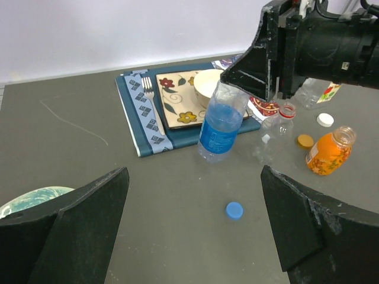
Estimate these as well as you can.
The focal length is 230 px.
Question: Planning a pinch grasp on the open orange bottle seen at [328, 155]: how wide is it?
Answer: 64 mm.

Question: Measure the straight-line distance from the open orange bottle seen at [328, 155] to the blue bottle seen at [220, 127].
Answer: 259 mm.

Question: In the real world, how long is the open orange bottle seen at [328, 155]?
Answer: 119 mm.

